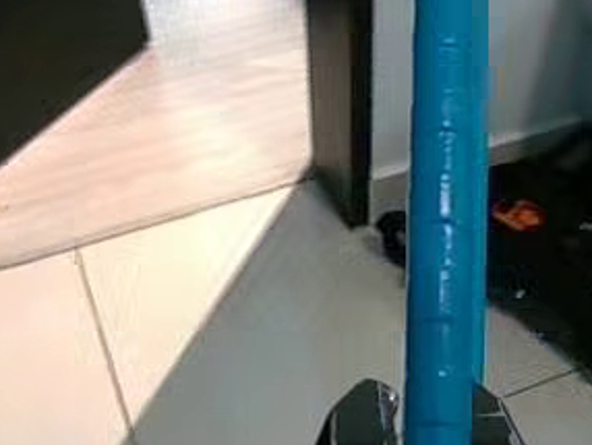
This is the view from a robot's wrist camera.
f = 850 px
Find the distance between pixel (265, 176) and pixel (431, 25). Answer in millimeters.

1283 millimeters.

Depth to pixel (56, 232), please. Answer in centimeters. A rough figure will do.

130 centimeters.

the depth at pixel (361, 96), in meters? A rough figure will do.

1.07 meters.

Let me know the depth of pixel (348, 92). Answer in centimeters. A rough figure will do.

107 centimeters.

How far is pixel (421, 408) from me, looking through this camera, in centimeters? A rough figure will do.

8 centimeters.

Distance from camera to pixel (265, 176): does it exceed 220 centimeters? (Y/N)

N.

